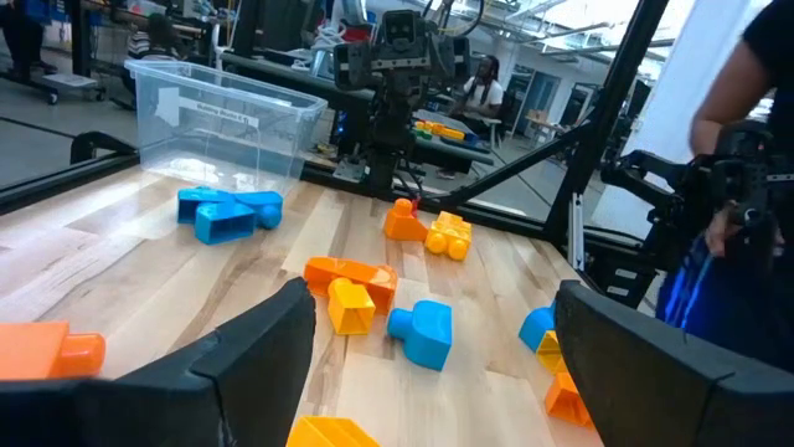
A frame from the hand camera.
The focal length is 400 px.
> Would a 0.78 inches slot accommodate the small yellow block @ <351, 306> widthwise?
No.
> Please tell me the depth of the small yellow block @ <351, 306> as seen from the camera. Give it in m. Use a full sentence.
The depth of the small yellow block @ <351, 306> is 0.360 meters.
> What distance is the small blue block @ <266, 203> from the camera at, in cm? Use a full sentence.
The small blue block @ <266, 203> has a depth from the camera of 51.5 centimeters.
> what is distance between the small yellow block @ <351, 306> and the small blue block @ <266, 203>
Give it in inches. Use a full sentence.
Taking depth into account, the small yellow block @ <351, 306> and the small blue block @ <266, 203> are 8.9 inches apart.
